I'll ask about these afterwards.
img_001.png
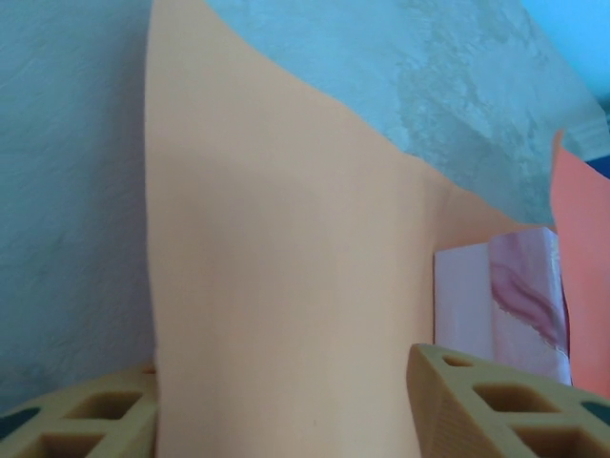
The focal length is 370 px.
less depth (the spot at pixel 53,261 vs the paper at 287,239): spot at pixel 53,261
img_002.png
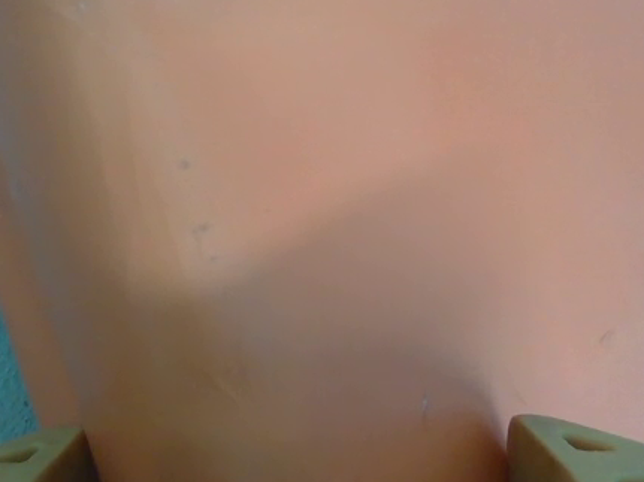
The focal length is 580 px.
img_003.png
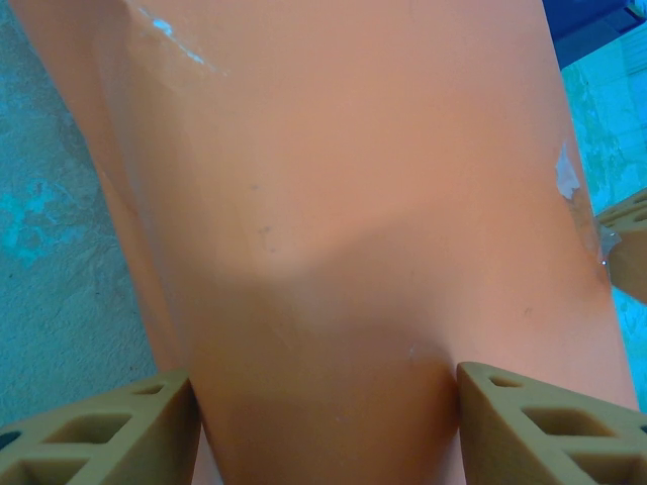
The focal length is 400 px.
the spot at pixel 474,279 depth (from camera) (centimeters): 9.8
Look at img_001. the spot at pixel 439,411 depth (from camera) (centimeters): 7.2
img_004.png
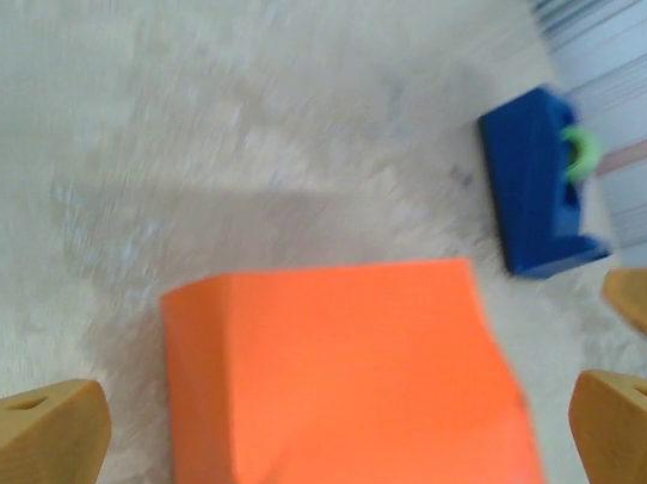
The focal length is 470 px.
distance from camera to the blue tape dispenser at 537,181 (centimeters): 37.1
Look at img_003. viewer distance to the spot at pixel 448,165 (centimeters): 9.6
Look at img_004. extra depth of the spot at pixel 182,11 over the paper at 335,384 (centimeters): 9.2
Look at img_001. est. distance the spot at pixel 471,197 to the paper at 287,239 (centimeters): 18.9
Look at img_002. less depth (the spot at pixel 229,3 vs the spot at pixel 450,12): spot at pixel 229,3
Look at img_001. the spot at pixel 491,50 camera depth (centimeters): 39.0
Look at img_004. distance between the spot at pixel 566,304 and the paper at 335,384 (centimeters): 36.8
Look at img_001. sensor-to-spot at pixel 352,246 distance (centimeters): 19.7
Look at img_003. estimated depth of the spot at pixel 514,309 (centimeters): 10.9
